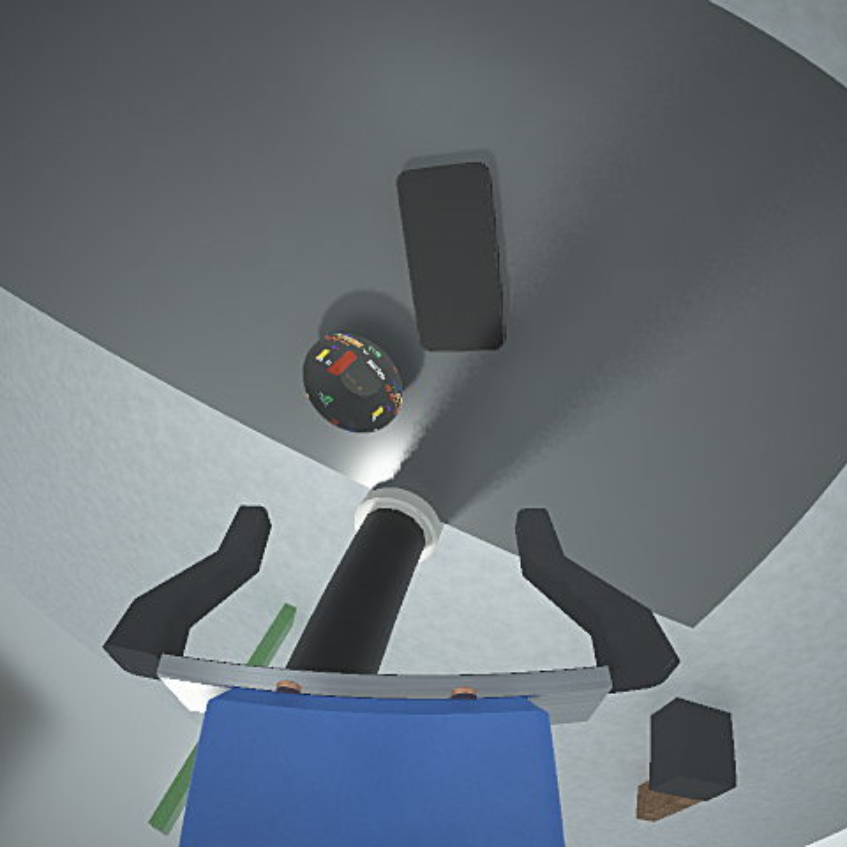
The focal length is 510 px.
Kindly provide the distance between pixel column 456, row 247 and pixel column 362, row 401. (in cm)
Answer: approx. 16.8 cm
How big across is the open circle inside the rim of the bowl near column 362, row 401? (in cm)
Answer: approx. 9.3 cm
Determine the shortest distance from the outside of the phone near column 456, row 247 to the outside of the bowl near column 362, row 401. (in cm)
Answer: approx. 2.7 cm
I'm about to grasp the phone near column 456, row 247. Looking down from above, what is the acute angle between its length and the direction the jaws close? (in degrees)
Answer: approx. 82 degrees
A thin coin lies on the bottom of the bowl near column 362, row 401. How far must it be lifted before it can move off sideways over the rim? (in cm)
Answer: approx. 2.3 cm
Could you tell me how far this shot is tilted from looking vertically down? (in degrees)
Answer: approx. 34 degrees
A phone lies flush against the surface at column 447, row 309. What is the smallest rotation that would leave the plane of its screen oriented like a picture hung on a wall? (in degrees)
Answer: approx. 90 degrees
